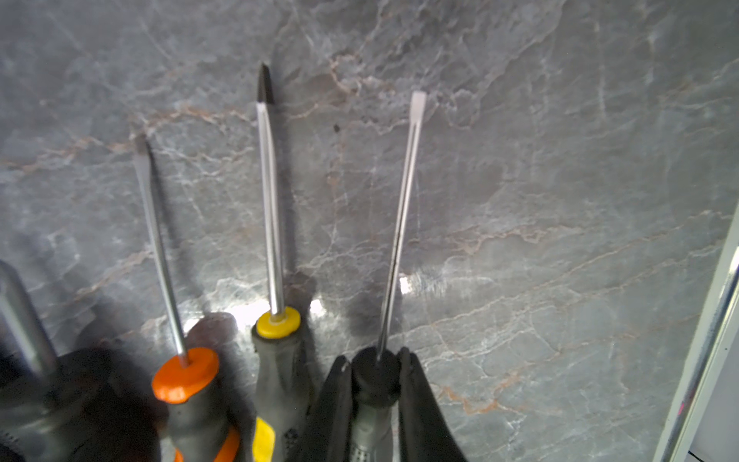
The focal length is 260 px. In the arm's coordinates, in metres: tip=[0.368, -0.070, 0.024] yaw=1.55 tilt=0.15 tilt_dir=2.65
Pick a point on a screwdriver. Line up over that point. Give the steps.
Screwdriver: pixel (206, 440)
Where the gripper would land: (371, 373)
Error right in the image: about -0.062 m
Error up in the image: about -0.022 m
Image right, in the arm's axes = (cos(yaw), sin(yaw)) = (cos(1.55), sin(1.55)) = (0.021, 1.000)
Image up, in the arm's axes = (-sin(yaw), cos(yaw)) = (-1.000, 0.021)
Move = error right * image right + error up * image up = -0.062 * (0.021, 1.000) + (-0.022) * (-1.000, 0.021) = (0.021, -0.062) m
Target = tip + move = (0.368, -0.070) + (0.021, -0.062) = (0.389, -0.132) m
Distance to move = sqrt(0.021^2 + (-0.062)^2) = 0.065 m
Lined up already (within 0.02 m)? 0.065 >= 0.02, so no
